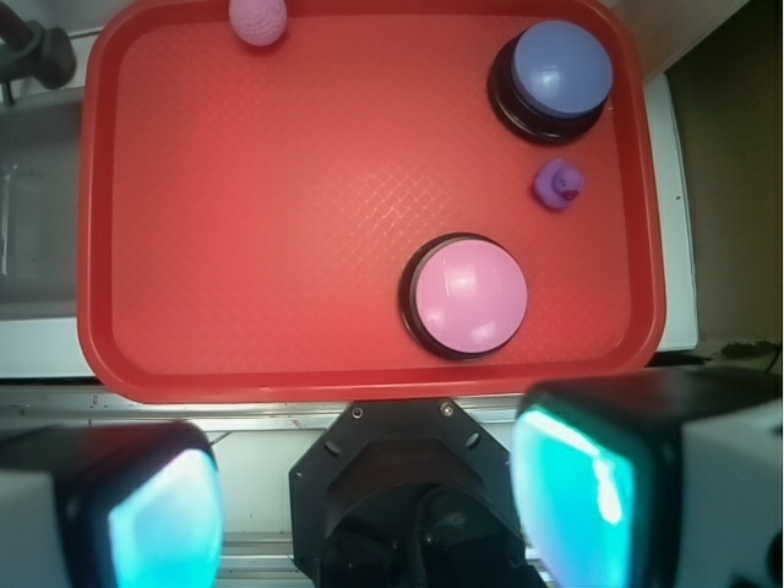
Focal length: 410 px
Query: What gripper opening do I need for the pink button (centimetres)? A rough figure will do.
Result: 7 cm.
